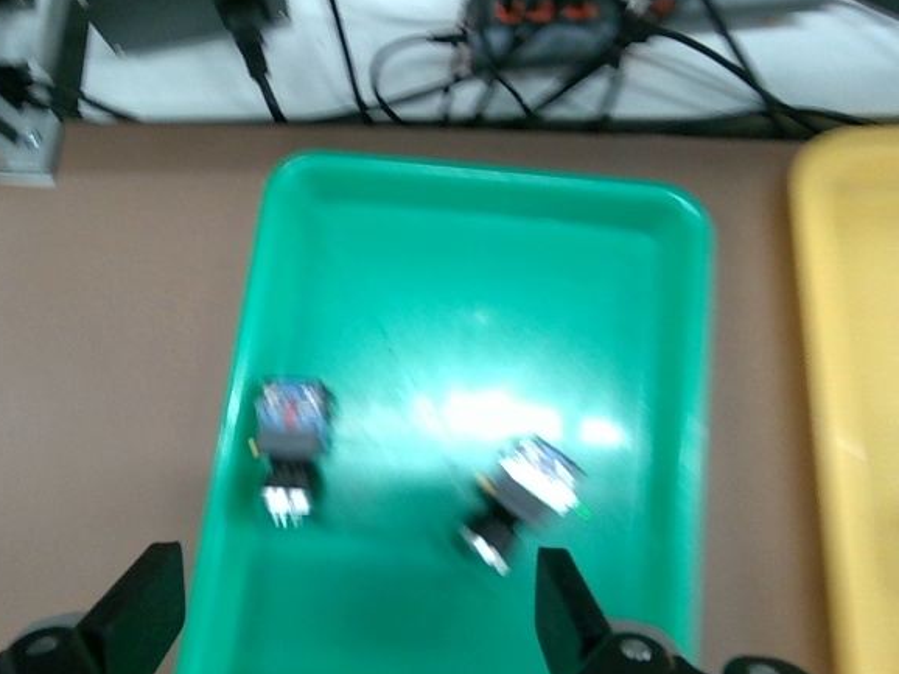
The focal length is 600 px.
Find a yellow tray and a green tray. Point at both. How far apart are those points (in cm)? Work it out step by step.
Yellow tray: pixel (845, 176), depth ≈ 33.6 cm
Green tray: pixel (472, 308), depth ≈ 35.3 cm
Difference in the image plane ≈ 22.1 cm
Depth difference = 35.3 − 33.6 = 1.7 cm
Straight-line distance = √(difference in the image plane² + depth difference²) = √(22.1² + 1.7²) = 22.2 cm
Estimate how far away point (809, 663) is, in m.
0.305
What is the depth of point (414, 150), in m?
0.375
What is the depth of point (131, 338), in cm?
36.3
